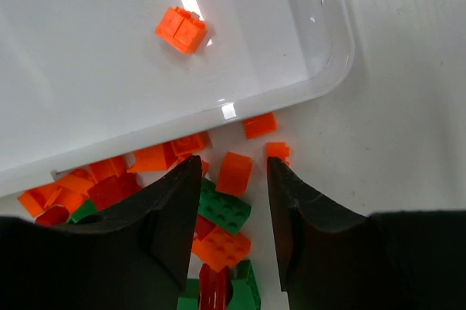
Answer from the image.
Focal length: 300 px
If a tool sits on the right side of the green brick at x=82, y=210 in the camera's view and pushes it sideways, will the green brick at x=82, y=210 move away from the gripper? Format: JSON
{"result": "yes"}
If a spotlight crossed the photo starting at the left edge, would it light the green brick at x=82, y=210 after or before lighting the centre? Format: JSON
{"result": "before"}
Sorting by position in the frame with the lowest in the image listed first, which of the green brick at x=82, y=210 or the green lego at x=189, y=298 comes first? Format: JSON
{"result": "the green lego"}
